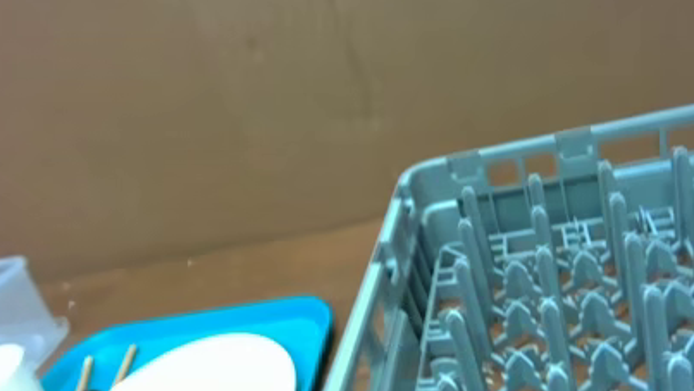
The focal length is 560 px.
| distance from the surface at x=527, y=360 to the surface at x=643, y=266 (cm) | 9.1 |
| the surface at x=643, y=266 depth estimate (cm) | 32.2 |
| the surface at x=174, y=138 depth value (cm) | 68.8 |
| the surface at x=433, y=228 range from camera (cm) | 51.2 |
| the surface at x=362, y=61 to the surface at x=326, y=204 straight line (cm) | 18.1 |
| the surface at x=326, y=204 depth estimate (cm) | 68.5 |
